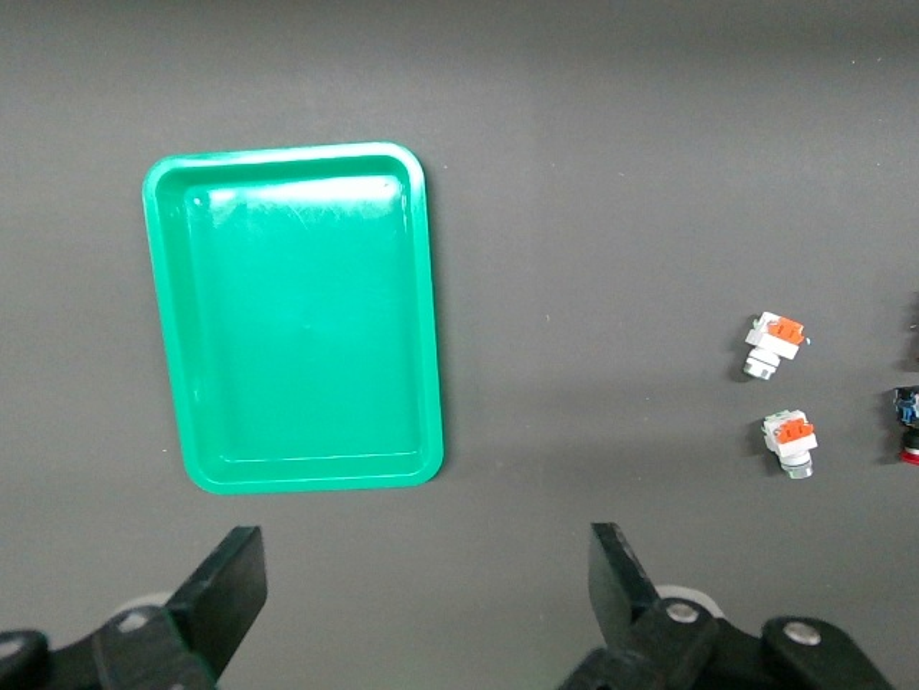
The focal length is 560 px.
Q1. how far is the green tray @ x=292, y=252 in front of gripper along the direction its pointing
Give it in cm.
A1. ~39.8 cm

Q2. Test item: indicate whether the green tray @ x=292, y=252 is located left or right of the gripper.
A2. left

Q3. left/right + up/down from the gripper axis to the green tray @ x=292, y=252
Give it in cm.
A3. left: 16.0 cm; up: 12.6 cm

